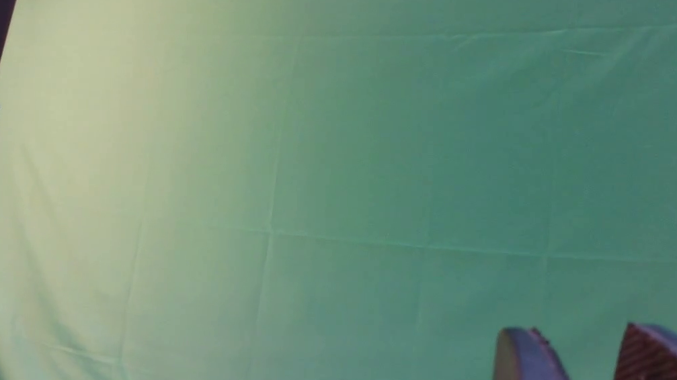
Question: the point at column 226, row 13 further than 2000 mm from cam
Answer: No.

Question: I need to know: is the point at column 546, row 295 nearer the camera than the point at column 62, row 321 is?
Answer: Yes.

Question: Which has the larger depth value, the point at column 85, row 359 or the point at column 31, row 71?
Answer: The point at column 31, row 71 is further away.

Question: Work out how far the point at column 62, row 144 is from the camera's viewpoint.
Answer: Depth: 984 mm.

